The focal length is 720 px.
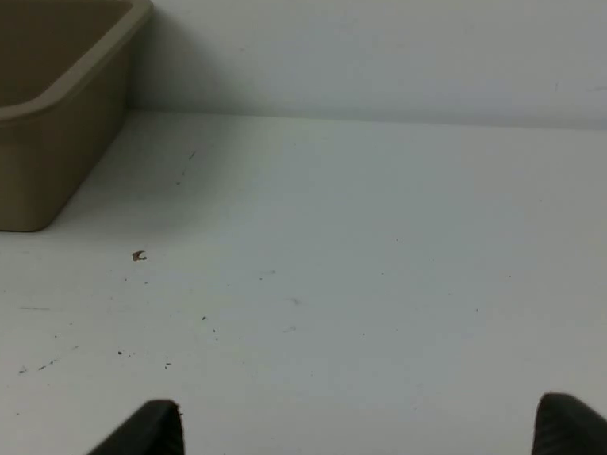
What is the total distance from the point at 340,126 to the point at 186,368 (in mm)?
287

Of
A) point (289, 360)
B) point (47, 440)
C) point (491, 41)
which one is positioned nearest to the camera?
point (47, 440)

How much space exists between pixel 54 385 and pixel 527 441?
218 mm

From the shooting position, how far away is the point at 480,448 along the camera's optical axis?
304mm

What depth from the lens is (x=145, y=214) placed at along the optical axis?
0.47 meters

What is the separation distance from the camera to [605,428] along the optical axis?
9.8 centimetres

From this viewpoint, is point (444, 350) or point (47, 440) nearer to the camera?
point (47, 440)

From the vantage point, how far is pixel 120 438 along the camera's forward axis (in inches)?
3.95

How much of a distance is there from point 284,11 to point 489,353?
0.32 metres

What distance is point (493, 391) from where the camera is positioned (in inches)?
13.09

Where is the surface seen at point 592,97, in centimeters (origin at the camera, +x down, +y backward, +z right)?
(-10.3, -56.8, 22.9)

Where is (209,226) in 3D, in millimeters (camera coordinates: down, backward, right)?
(-1, -458, -59)

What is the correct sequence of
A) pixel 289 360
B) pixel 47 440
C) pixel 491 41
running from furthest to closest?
pixel 491 41 → pixel 289 360 → pixel 47 440

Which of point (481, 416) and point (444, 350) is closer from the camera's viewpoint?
point (481, 416)

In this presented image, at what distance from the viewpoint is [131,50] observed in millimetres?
565

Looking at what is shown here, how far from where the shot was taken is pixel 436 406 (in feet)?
1.07

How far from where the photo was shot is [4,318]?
15.14 inches

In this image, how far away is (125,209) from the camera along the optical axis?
0.47 meters

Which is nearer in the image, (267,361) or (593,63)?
(267,361)

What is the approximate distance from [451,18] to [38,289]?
351 mm

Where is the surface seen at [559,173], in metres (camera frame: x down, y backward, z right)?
(-0.039, -0.510, 0.183)

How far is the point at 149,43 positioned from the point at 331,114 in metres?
0.15

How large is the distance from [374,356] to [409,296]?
0.173 feet
